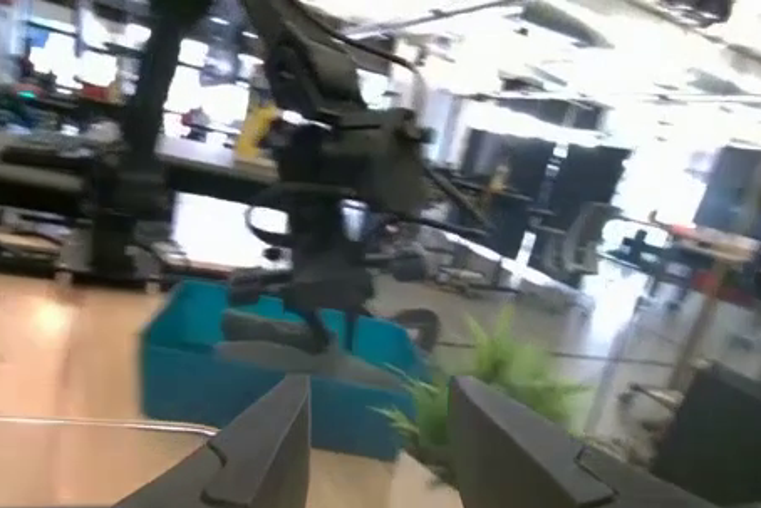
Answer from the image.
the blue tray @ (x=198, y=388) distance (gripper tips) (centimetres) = 35.7
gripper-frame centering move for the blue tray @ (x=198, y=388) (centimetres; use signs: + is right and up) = (-12.1, -16.3)
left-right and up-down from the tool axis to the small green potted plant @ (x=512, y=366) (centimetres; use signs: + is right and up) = (9.9, -9.7)
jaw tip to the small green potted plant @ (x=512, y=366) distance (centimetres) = 24.6
